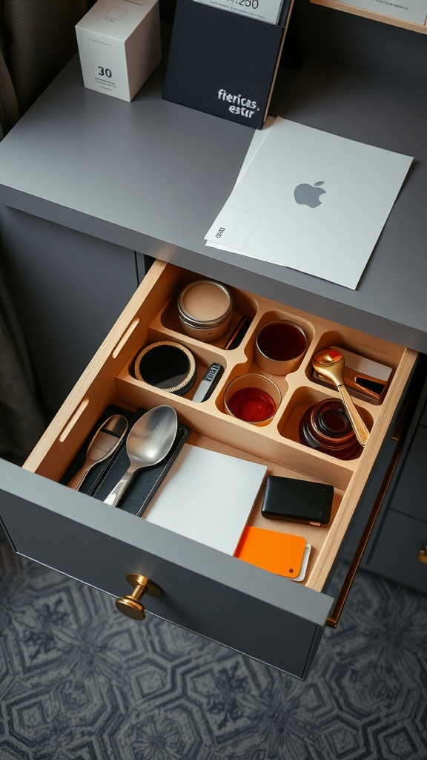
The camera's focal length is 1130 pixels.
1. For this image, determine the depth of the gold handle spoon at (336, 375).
148 centimetres
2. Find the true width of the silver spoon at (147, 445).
5 centimetres
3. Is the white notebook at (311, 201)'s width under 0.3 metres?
Yes
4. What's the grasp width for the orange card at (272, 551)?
5 centimetres
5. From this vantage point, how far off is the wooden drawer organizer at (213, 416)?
144 centimetres
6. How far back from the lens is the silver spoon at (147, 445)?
144 centimetres
